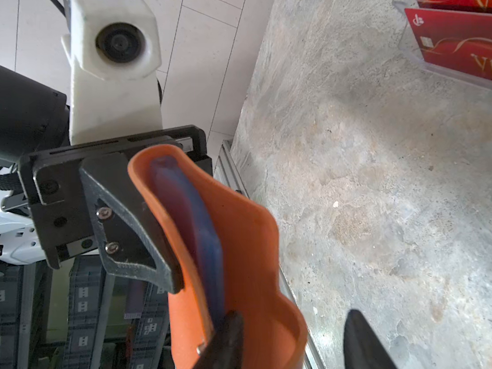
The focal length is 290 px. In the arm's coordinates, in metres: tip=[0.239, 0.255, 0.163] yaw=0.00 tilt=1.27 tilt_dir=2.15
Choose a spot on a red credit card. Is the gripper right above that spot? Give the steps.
Red credit card: at (474, 44)
Spot straight below the gripper: (299, 327)
Error right in the picture ≈ 0.036 m
Error up in the picture ≈ 0.141 m
Picture right, in the arm's axes = (cos(yaw), sin(yaw)) = (cos(0.00), sin(0.00)) = (1.000, 0.000)
Picture up, in the arm's axes = (-sin(yaw), cos(yaw)) = (0.000, 1.000)
Move = error right × picture right + error up × picture up = 0.036 × (1.000, 0.000) + 0.141 × (0.000, 1.000) = (0.036, 0.141) m
New position = tip + move = (0.239, 0.255) + (0.036, 0.141) = (0.275, 0.396) m
Length of the move = √(0.036² + 0.141²) = 0.146 m
Lined up (within 0.02 m)? 0.146 ≥ 0.02, so no
